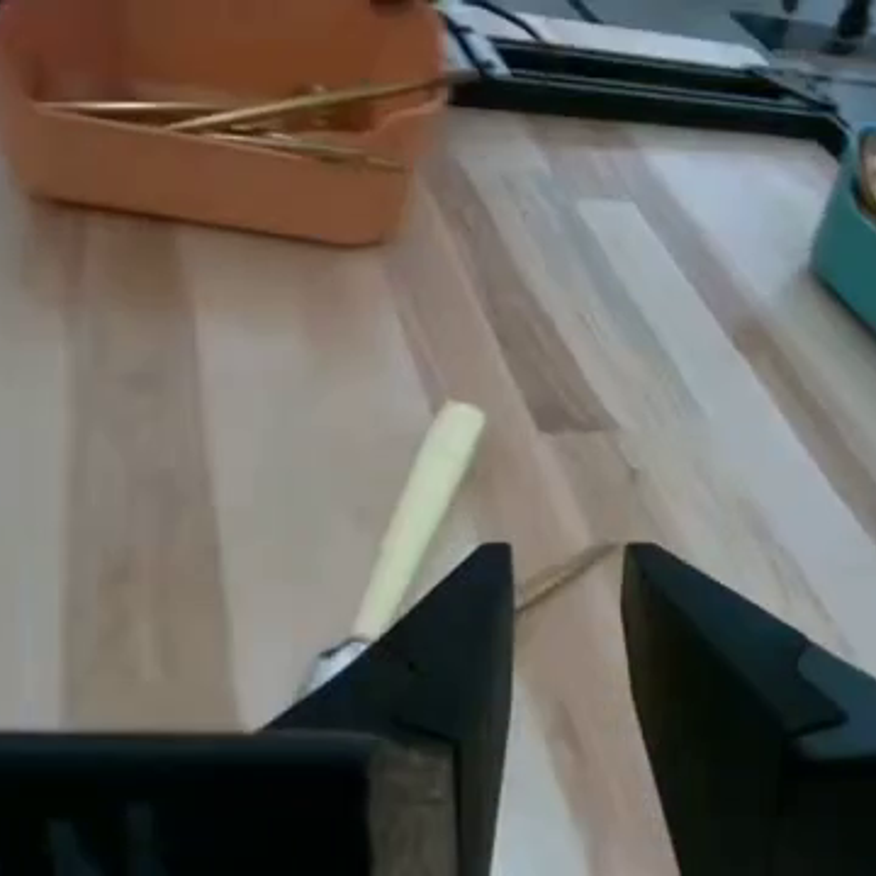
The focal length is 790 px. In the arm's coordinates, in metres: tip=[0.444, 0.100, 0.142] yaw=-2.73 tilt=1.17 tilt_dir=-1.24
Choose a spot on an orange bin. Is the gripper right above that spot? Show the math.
Orange bin: at (208, 191)
Going straight down, the gripper lands: below the picture
Gap right in the picture ≈ -0.126 m
Gap up in the picture ≈ 0.266 m
Picture right, in the arm's axes = (cos(yaw), sin(yaw)) = (cos(-2.73), sin(-2.73)) = (-0.916, -0.400)
Picture up, in the arm's axes = (-sin(yaw), cos(yaw)) = (0.400, -0.916)
Move = gap right × picture right + gap up × picture up = -0.126 × (-0.916, -0.400) + 0.266 × (0.400, -0.916) = (0.222, -0.193) m
Target = tip + move = (0.444, 0.100) + (0.222, -0.193) = (0.666, -0.093) m
Distance to move = √(0.222² + (-0.193)²) = 0.294 m
Lined up (within 0.02 m)? 0.294 ≥ 0.02, so no
